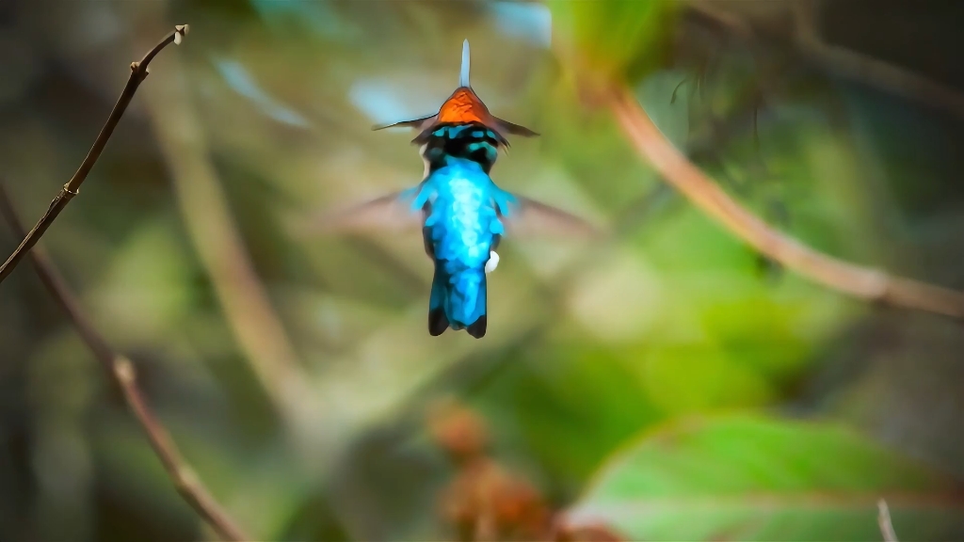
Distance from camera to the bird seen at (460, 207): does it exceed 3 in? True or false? true
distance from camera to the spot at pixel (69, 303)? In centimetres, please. around 16.0 cm
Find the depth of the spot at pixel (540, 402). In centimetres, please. around 16.5 cm
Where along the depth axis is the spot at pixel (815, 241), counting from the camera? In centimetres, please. around 16.9 cm
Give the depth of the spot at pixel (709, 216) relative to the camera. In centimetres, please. around 16.8 cm
